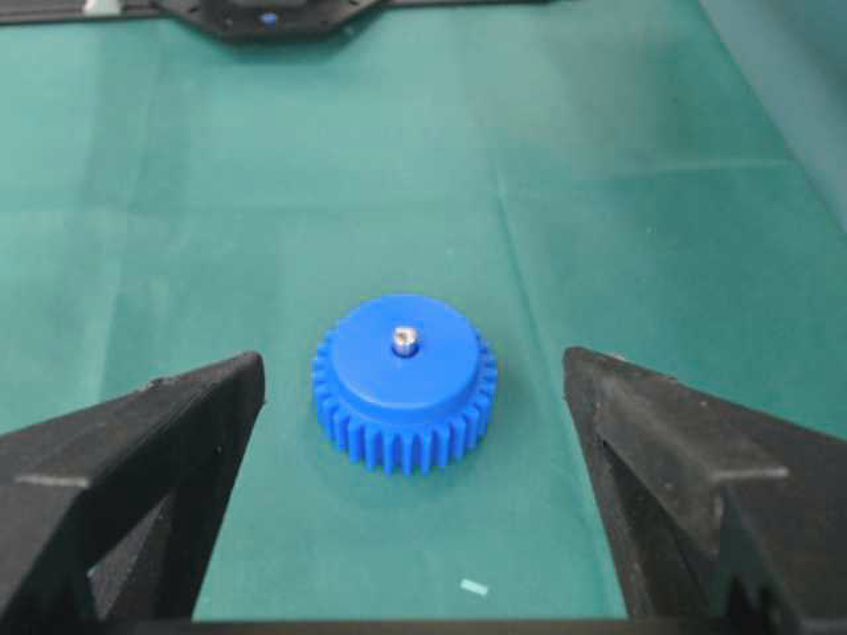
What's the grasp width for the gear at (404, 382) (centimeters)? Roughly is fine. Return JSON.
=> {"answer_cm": 9}
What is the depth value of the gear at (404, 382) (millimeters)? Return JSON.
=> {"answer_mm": 393}
